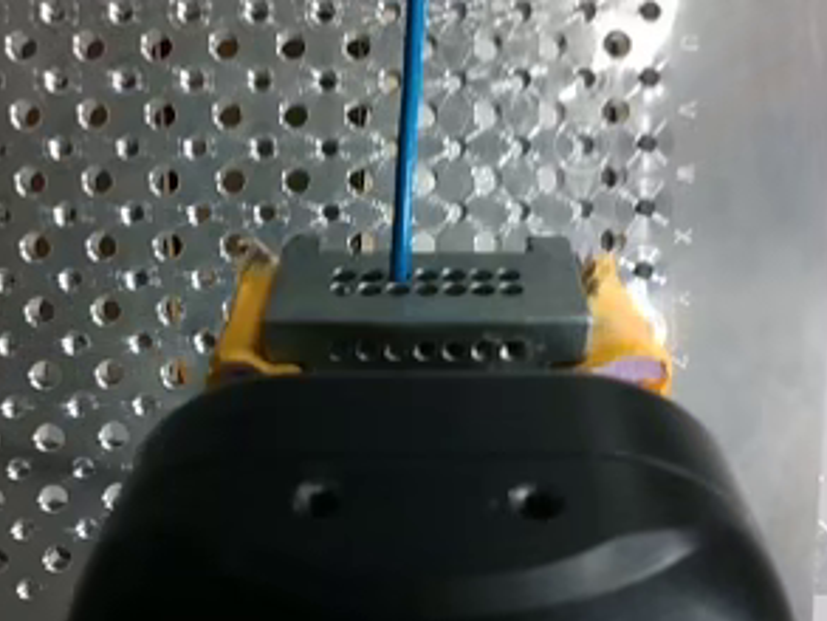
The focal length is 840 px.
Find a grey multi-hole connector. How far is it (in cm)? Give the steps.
Location: (486, 311)
Opposite edges: (269, 303), (585, 303)
Apparent size = 585 - 269 = 316 px
Actual size ≈ 4.2 cm
Distance = focal length * actual size / apparent size = 840 * 4.2 / 316 = 11.2 cm
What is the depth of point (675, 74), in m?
0.265
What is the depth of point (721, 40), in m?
0.264
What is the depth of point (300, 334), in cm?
11.0
